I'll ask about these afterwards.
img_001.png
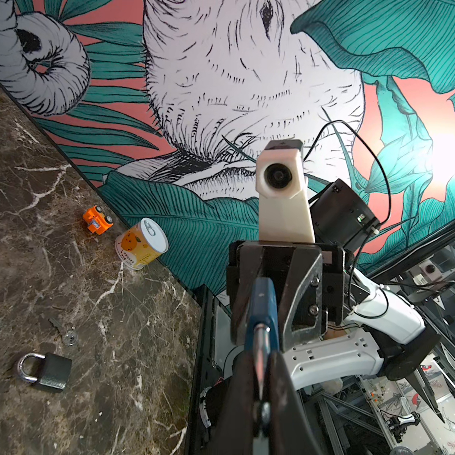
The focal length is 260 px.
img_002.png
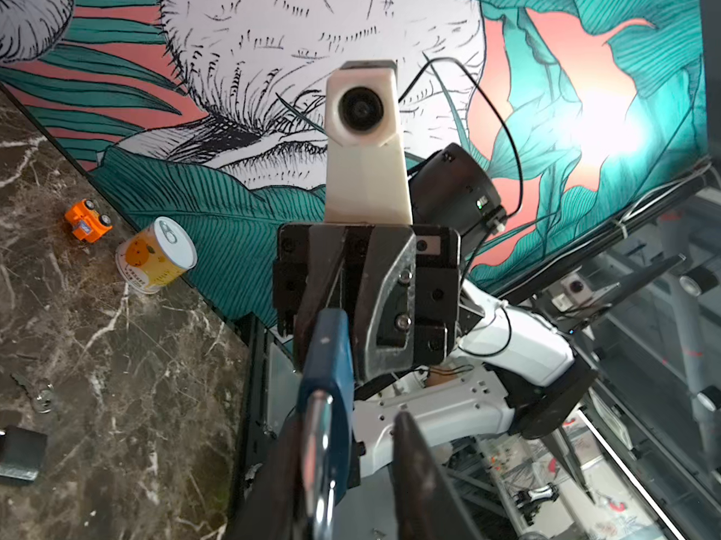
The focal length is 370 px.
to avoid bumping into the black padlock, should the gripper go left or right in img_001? Right
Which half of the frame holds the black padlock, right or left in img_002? Left
